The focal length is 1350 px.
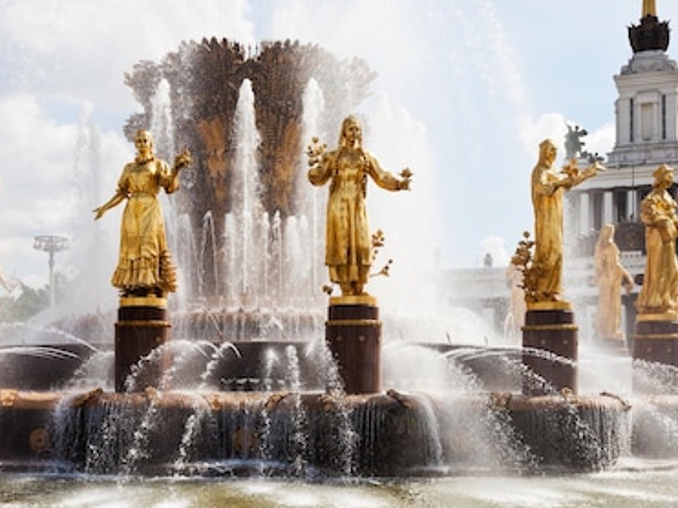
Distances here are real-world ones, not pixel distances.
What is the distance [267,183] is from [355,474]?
28.6 ft

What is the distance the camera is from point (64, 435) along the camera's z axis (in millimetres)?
15274

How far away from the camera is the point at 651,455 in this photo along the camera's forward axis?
17377mm

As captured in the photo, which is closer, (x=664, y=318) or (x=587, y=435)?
(x=587, y=435)

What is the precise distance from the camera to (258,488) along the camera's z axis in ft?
44.9

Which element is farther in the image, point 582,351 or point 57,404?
point 582,351

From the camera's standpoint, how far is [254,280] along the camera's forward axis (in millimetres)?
22540

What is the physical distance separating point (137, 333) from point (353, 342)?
2.60m

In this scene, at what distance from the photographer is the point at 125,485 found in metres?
14.1

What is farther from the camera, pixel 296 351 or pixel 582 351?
pixel 582 351

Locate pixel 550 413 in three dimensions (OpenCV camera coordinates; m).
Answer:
(2.43, 1.84, 15.74)

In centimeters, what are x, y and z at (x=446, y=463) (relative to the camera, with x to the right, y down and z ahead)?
(120, 234, 1526)

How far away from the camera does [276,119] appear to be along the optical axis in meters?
22.9

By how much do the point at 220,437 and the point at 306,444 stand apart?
0.97 m

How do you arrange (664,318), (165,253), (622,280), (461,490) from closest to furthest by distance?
(461,490) → (165,253) → (664,318) → (622,280)

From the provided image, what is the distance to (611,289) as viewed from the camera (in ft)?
86.6

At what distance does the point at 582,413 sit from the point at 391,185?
3.47 metres

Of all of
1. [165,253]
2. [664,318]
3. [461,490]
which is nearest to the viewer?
[461,490]

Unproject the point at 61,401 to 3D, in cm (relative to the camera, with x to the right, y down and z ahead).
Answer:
(-319, 169, 1537)

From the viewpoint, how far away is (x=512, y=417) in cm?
1567

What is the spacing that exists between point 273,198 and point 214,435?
27.2 feet

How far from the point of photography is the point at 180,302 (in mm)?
22145

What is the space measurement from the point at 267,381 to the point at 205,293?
17.6 feet
